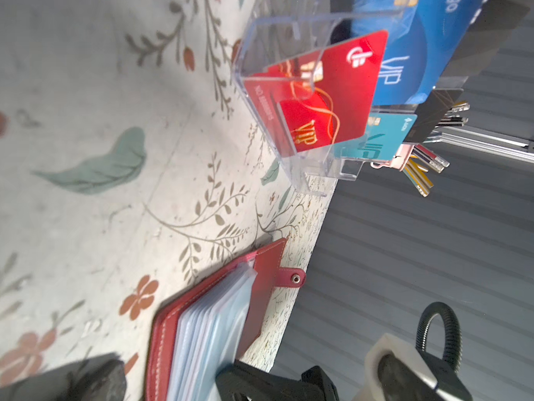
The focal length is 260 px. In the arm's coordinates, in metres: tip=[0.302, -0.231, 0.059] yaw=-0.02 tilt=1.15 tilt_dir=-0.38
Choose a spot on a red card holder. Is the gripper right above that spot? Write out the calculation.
Red card holder: at (163, 343)
Going straight down, the gripper lands at: (156, 324)
Offset right in the image ≈ -0.002 m
Offset up in the image ≈ -0.010 m
Image right, in the arm's axes = (cos(yaw), sin(yaw)) = (cos(-0.02), sin(-0.02)) = (1.000, -0.020)
Image up, in the arm's axes = (-sin(yaw), cos(yaw)) = (0.020, 1.000)
Move = offset right × image right + offset up × image up = -0.002 × (1.000, -0.020) + (-0.010) × (0.020, 1.000) = (-0.002, -0.010) m
Target = tip + move = (0.302, -0.231) + (-0.002, -0.010) = (0.300, -0.241) m
Distance to move = √((-0.002)² + (-0.010)²) = 0.010 m
Lined up (within 0.02 m)? 0.010 < 0.02, so yes
